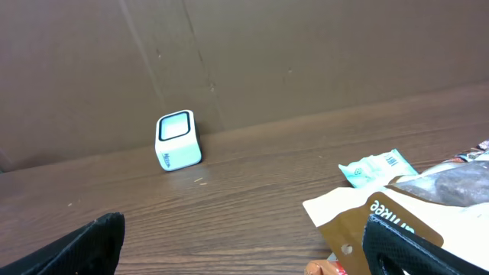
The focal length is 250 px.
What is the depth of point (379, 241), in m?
0.084
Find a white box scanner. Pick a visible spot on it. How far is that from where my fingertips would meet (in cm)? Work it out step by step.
Where the fingertips would meet: pixel (241, 227), depth ≈ 9.5 cm
White box scanner: pixel (177, 142), depth ≈ 52.2 cm
Forward = object depth - fingertip depth = 52.2 - 9.5 = 42.7 cm
Right of the fingertips ≈ -13.6 cm
Down from the fingertips ≈ -2.2 cm
Straight-line distance = sqrt(forward^2 + right^2 + down^2) = sqrt(42.7^2 + (-13.6)^2 + (-2.2)^2) = 44.9 cm
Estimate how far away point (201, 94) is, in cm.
63.6
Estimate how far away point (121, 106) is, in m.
0.680
